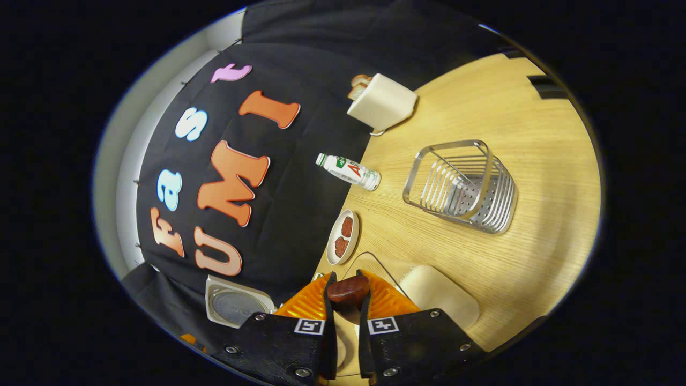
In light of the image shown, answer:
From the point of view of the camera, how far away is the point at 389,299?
0.296 ft

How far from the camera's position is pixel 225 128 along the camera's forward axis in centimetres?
61.4

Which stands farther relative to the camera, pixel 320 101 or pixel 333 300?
pixel 320 101

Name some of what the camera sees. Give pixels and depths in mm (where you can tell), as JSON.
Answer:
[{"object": "clear rice tray", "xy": [433, 292]}, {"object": "small white bottle", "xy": [348, 170], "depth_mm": 430}, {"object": "silver wire chopstick holder", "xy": [463, 187]}, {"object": "pale wooden table", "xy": [536, 133]}, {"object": "white toaster", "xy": [381, 102], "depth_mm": 370}, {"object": "dark brown wooden spoon", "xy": [348, 290], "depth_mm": 94}]

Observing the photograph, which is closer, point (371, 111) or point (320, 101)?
point (371, 111)

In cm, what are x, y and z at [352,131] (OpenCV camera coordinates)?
(3.9, -35.5, 77.5)

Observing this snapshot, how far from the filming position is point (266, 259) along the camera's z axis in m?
0.769

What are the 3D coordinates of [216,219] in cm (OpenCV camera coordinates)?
(-62.4, 12.3, 66.4)

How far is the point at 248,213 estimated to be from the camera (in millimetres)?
707

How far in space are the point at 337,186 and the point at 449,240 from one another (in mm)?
638

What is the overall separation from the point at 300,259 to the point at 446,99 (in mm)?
929

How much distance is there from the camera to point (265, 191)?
0.716 metres

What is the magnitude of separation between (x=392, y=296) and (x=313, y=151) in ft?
2.430

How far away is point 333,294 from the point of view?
9.4cm

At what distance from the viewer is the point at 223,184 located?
2.134ft

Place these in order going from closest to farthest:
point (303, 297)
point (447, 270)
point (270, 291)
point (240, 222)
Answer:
point (303, 297) < point (447, 270) < point (240, 222) < point (270, 291)

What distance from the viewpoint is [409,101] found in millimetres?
375

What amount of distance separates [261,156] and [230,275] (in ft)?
2.538
